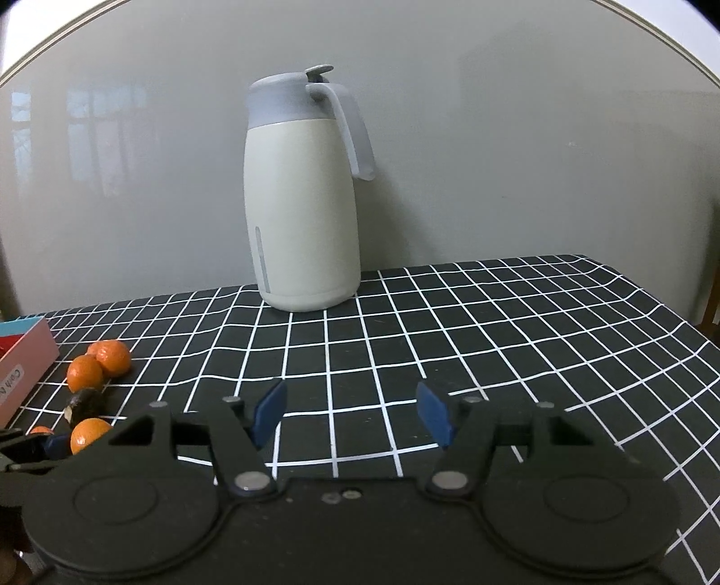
Query: What depth does the camera see the plain grey wall at (495,158) at, in millimetres?
Result: 446
Query: Would you say the table at (518,324) sits under 500 mm away from the camera?
Result: yes
Query: The point at (573,306) and the point at (484,384): which one is nearer to the camera?
Result: point at (484,384)
